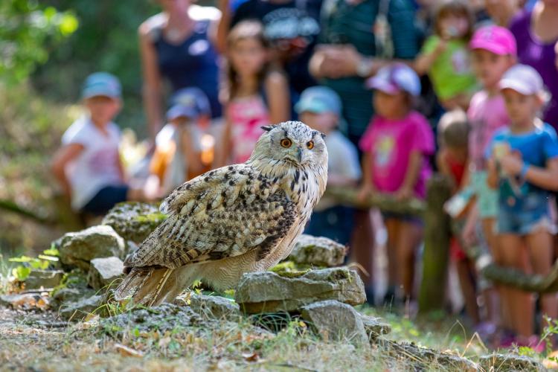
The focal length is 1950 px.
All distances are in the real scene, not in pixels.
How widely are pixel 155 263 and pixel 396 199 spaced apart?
6.58 metres

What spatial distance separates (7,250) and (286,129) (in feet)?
38.7

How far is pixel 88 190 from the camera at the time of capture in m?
19.0

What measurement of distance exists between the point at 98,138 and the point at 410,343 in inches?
384

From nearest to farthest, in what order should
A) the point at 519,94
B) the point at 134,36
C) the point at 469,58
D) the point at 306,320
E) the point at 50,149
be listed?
1. the point at 306,320
2. the point at 519,94
3. the point at 469,58
4. the point at 50,149
5. the point at 134,36

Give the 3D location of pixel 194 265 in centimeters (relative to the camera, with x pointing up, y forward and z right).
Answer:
(-42, 1020, -44)

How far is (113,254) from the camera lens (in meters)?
12.0

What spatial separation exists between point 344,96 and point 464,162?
68.9 inches

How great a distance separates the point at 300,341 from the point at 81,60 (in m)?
28.1

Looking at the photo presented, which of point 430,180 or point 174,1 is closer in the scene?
point 430,180

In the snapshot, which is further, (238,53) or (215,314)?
(238,53)

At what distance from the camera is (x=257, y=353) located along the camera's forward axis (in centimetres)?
853

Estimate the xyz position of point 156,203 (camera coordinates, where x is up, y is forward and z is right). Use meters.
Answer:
(-0.12, 13.59, -0.86)

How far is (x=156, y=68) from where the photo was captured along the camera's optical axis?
2016cm

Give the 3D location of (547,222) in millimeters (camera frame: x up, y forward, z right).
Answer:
(-265, 14273, 1968)

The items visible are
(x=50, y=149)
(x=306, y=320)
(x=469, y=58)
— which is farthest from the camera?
(x=50, y=149)

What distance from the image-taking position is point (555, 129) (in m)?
15.4

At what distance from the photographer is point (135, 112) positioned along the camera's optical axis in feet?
116

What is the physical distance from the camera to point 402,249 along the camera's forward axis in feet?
55.2

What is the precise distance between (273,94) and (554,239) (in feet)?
11.9

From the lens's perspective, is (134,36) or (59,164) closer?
(59,164)

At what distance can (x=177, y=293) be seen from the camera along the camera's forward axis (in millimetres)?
10352

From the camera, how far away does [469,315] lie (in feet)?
53.3
